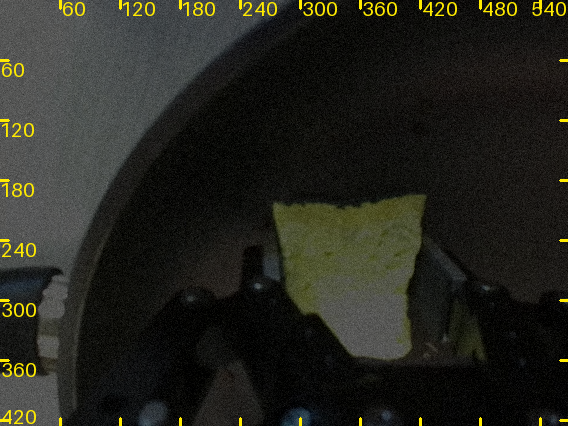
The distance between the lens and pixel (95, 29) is 15.5 cm.
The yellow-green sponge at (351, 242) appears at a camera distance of 14.9 cm.
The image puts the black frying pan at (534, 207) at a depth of 16.3 cm.
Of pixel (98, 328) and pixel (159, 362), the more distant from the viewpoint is pixel (98, 328).
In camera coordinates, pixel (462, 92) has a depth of 15.1 cm.
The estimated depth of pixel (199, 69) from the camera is 15.7 cm.
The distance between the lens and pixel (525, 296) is 17.5 cm.
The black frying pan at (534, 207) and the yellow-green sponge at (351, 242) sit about 7.1 cm from each other.
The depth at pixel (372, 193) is 16.6 cm.
